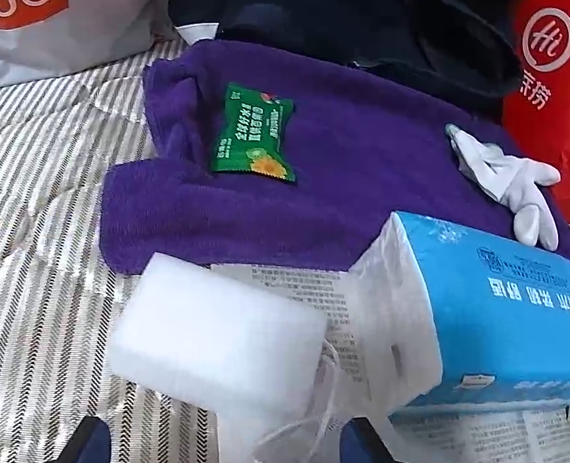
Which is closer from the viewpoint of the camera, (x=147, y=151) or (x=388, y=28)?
(x=147, y=151)

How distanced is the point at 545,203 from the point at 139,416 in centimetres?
33.7

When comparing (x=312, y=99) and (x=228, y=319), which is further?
(x=312, y=99)

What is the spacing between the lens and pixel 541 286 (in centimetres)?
18.6

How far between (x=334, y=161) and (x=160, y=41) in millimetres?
251

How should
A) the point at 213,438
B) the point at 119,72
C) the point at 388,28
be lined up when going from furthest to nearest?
the point at 388,28, the point at 119,72, the point at 213,438

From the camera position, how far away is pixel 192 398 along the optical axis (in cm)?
15.1

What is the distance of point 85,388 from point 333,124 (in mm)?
275

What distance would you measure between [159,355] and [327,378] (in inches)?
3.22

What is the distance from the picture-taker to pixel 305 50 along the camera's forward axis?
34.8 cm

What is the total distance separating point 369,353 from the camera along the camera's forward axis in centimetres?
19.3

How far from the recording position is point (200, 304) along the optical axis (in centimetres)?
15.5

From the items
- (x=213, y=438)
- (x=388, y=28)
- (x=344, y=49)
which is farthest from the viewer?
(x=388, y=28)

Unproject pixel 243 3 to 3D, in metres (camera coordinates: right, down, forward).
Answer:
(-0.031, -0.225, 0.353)

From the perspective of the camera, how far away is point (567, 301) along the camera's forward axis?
0.615 feet

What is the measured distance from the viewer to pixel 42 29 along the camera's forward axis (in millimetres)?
259

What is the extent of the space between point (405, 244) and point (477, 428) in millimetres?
110

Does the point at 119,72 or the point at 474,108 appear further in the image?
the point at 474,108

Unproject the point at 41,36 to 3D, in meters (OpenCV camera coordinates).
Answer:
(-0.186, -0.173, 0.266)

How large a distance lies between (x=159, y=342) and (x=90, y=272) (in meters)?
0.07

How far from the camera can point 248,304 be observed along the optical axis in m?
0.16

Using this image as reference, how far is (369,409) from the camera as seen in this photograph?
0.18 metres

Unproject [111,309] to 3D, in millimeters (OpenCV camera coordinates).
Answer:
(-82, 35, 178)
